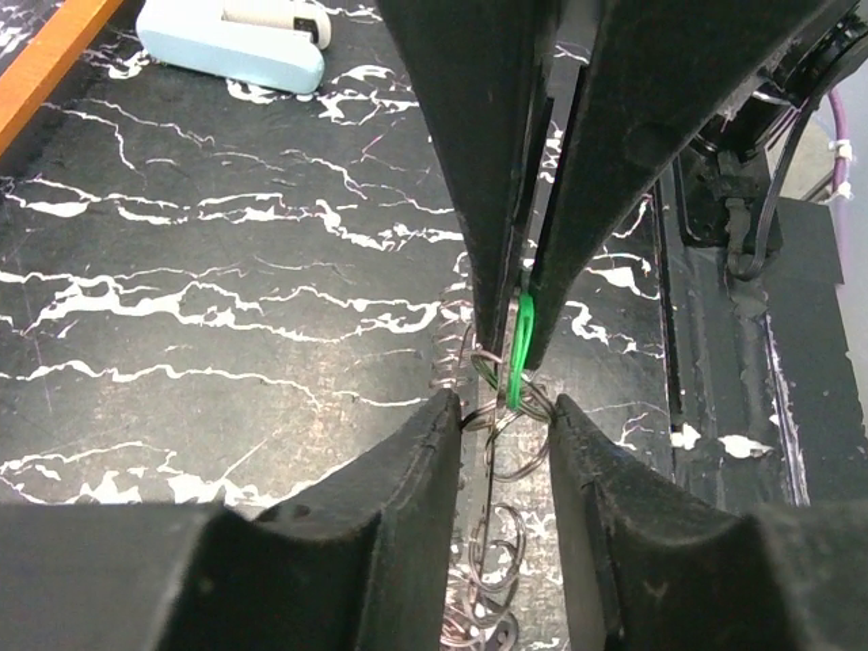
Question: Tell me the sideways distance I'd have to cover to line up with the pale white-blue clip.
[A] 149 mm to the right
[B] 149 mm to the left
Answer: B

Question: How deep is the pale white-blue clip relative to the fingertips, in the gripper's pointing direction?
[A] 84 mm
[B] 47 mm
[C] 271 mm
[D] 151 mm
Answer: C

